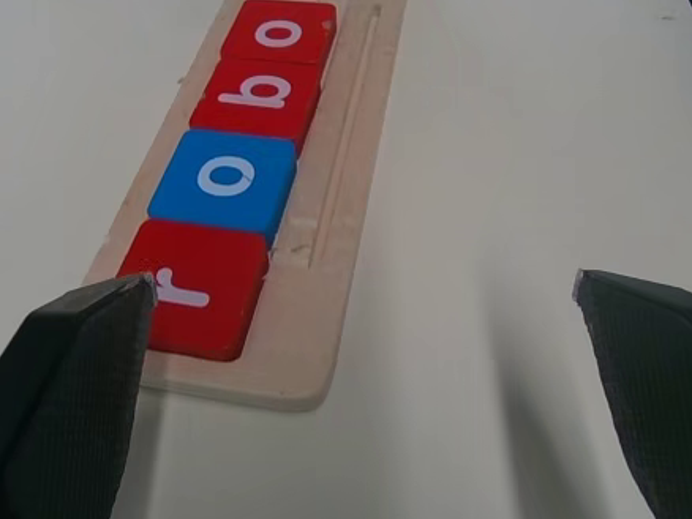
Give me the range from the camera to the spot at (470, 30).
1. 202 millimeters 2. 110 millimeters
1
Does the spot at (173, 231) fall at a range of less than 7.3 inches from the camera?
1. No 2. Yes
2
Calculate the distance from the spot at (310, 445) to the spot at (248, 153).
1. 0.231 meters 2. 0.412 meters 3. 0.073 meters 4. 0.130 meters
3
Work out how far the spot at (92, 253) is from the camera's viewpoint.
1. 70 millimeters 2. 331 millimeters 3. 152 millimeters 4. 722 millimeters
3
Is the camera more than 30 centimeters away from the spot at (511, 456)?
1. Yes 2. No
2
